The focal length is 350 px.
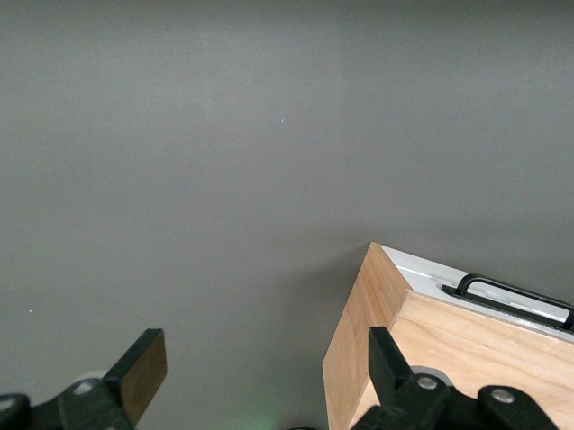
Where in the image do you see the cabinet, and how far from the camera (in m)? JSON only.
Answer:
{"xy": [359, 350], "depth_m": 0.482}

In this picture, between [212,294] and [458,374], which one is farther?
[212,294]

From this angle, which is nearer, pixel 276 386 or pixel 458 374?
pixel 458 374

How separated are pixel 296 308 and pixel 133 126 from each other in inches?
16.43

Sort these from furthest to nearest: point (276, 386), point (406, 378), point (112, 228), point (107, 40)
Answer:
point (276, 386)
point (112, 228)
point (107, 40)
point (406, 378)

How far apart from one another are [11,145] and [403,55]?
657 millimetres

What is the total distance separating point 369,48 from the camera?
21.23 inches

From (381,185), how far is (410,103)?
0.138 meters

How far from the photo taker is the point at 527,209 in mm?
584

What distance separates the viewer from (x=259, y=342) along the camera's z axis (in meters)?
0.649

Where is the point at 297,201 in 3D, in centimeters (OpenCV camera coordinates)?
(1.8, -2.4, 59.2)

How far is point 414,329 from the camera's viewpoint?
1.330ft

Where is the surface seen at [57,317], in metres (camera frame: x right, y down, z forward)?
(-0.430, 0.191, 0.650)

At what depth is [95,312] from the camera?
645 mm

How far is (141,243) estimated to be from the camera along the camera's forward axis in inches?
24.19

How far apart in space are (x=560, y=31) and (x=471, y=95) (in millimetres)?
153

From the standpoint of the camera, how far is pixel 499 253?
0.601m

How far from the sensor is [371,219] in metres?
0.595
